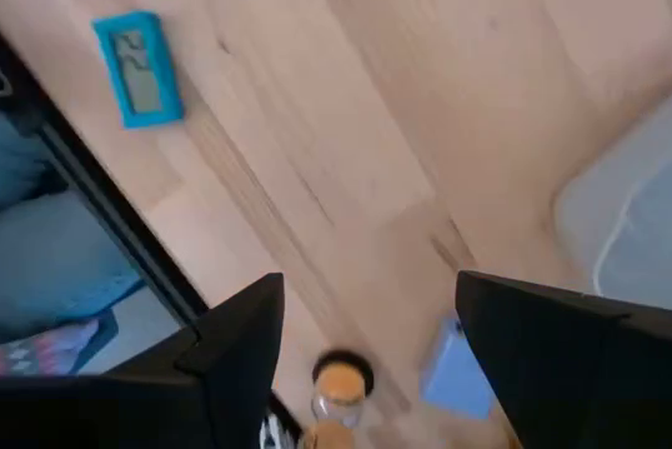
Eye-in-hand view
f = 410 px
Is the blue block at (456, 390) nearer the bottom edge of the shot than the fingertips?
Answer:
yes
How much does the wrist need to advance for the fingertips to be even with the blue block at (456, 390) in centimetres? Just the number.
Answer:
11.0
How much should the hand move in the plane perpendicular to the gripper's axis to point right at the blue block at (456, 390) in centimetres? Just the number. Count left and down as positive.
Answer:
(-6.5, +13.6)
